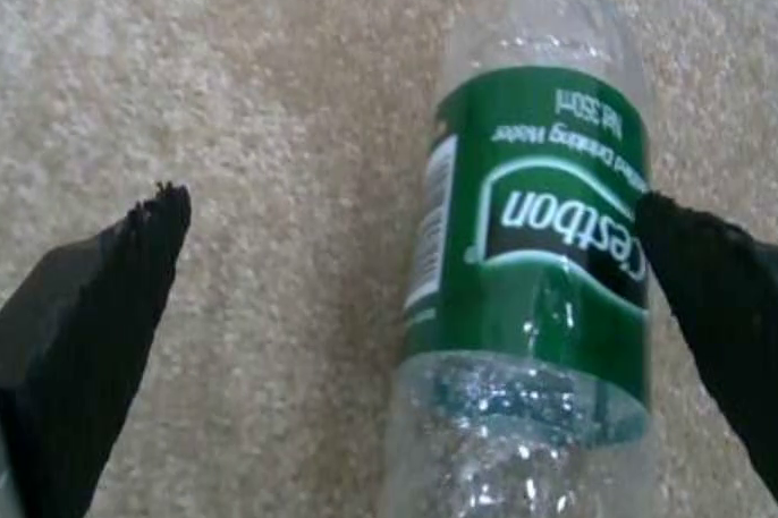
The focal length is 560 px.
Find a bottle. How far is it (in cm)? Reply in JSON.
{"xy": [518, 458], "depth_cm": 10.7}
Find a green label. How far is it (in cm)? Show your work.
Position in the image: (530, 262)
Edges: (425, 207), (638, 241)
Size in pixels = √((638 − 425)² + (241 − 207)²) = 216 px
Physical size ≈ 4.8 cm
Distance from the camera = focal length × physical size / size in pixels = 560 × 4.8 / 216 = 12.4 cm
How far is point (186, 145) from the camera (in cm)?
17.6
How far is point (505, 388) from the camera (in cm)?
10.9
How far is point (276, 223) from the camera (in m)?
0.172
